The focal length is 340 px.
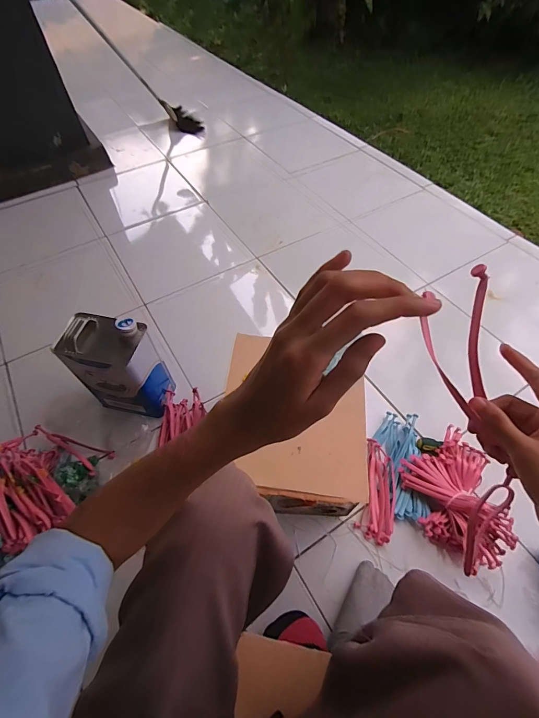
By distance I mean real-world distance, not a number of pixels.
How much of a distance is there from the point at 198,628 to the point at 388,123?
8.139ft

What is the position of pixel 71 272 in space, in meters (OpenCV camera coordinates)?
(-0.663, -0.292, 1.134)

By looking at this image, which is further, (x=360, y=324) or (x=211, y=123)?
(x=211, y=123)

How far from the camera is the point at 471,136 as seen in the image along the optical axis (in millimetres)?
1914

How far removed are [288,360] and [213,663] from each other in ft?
1.12

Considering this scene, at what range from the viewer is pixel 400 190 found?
131.2 cm

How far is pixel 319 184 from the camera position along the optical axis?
132.1 centimetres

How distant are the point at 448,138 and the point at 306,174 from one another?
111.6cm

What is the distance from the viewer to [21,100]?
1.14 meters

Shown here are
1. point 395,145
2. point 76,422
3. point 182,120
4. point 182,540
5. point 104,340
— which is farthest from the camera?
point 395,145

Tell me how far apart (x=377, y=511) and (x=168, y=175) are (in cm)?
175.2

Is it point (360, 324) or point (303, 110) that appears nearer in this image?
point (360, 324)

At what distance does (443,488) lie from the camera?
26.00 inches

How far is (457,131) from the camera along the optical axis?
76.44 inches

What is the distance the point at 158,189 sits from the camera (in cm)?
167.8

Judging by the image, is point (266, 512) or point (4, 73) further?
point (4, 73)

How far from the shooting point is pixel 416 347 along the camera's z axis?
82.4 cm

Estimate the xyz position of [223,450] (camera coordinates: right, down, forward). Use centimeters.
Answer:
(-3.3, 6.5, 24.1)

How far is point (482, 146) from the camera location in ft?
6.12

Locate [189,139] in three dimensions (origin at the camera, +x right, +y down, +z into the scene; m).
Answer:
(-0.378, -1.036, 1.593)

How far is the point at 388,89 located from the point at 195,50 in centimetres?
123.1

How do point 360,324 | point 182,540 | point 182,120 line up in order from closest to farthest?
point 360,324 < point 182,540 < point 182,120

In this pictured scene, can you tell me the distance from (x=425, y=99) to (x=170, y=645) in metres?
2.81
